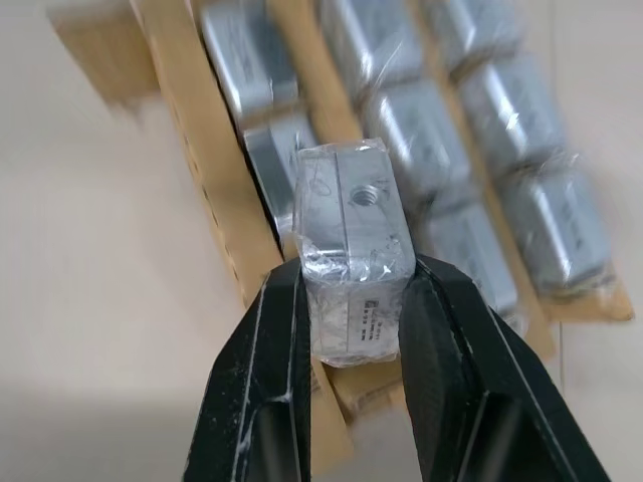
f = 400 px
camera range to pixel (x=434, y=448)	7 cm
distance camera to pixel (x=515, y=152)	14 cm
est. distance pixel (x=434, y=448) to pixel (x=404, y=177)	9 cm
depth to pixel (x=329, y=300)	9 cm
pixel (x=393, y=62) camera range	14 cm
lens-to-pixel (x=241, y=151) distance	14 cm
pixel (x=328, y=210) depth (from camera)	9 cm
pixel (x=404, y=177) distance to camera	13 cm
